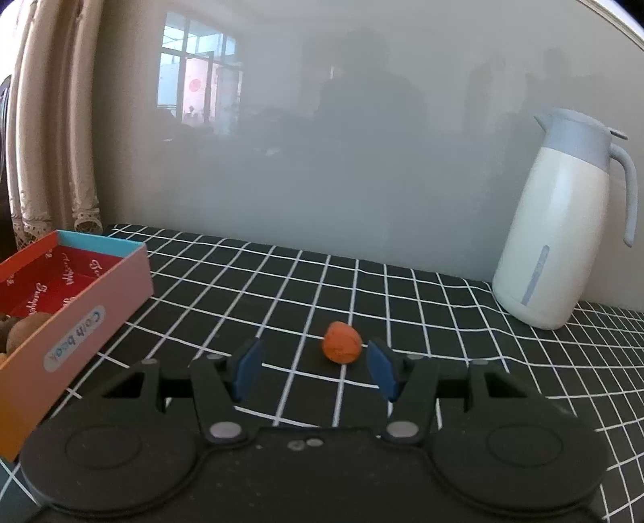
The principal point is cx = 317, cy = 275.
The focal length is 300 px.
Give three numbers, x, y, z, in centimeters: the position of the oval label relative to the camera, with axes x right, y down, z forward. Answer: (-18.1, 4.9, 16.7)
